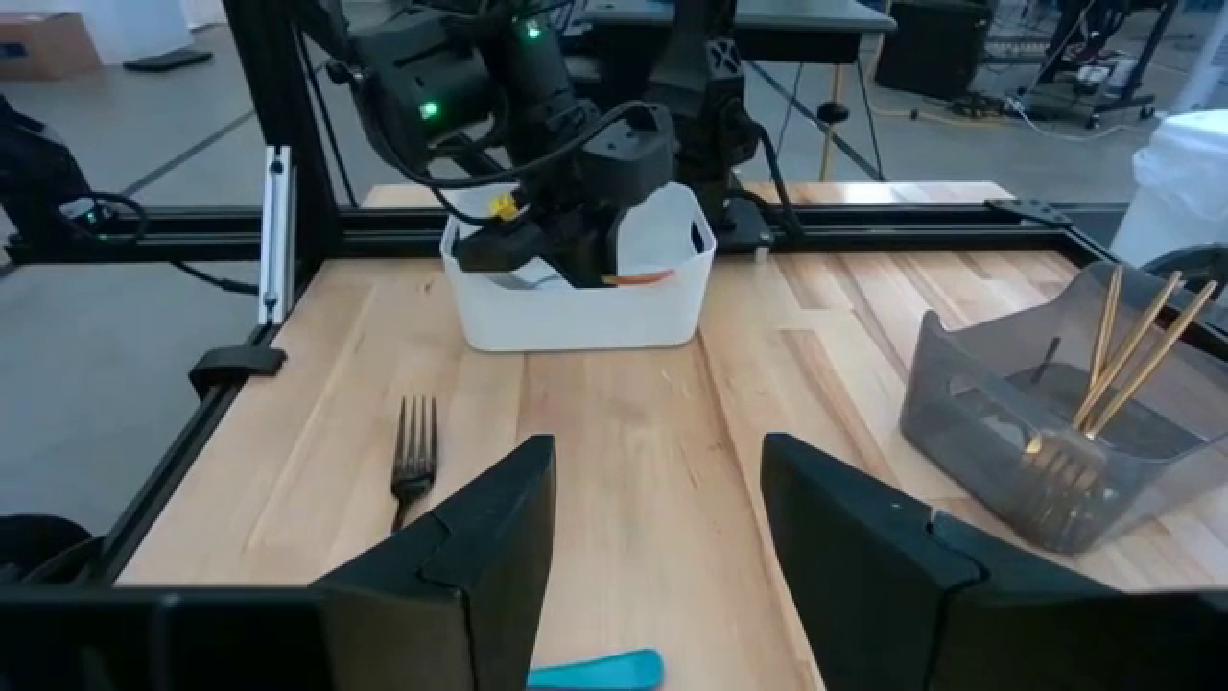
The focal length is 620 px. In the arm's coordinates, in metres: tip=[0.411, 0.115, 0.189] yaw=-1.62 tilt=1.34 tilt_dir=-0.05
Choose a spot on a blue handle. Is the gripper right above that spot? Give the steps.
Blue handle: at (645, 663)
Spot straight below the gripper: below the picture
Offset right in the picture ≈ 0.006 m
Offset up in the picture ≈ 0.071 m
Picture right, in the arm's axes = (cos(yaw), sin(yaw)) = (cos(-1.62), sin(-1.62)) = (-0.049, -0.999)
Picture up, in the arm's axes = (-sin(yaw), cos(yaw)) = (0.999, -0.049)
Move = offset right × picture right + offset up × picture up = 0.006 × (-0.049, -0.999) + 0.071 × (0.999, -0.049) = (0.071, -0.009) m
Goal = tip + move = (0.411, 0.115) + (0.071, -0.009) = (0.482, 0.106) m
Distance to move = √(0.071² + (-0.009)²) = 0.072 m
Lined up (within 0.02 m)? 0.072 ≥ 0.02, so no
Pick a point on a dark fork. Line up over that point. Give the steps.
Dark fork: at (415, 461)
Spot straight below the gripper: below the picture
Offset right in the picture ≈ -0.126 m
Offset up in the picture ≈ 0.190 m
Picture right, in the arm's axes = (cos(yaw), sin(yaw)) = (cos(-1.62), sin(-1.62)) = (-0.049, -0.999)
Picture up, in the arm's axes = (-sin(yaw), cos(yaw)) = (0.999, -0.049)
Move = offset right × picture right + offset up × picture up = -0.126 × (-0.049, -0.999) + 0.190 × (0.999, -0.049) = (0.196, 0.117) m
Goal = tip + move = (0.411, 0.115) + (0.196, 0.117) = (0.607, 0.232) m
Distance to move = √(0.196² + 0.117²) = 0.228 m
Lined up before moving (within 0.02 m)? 0.228 ≥ 0.02, so no
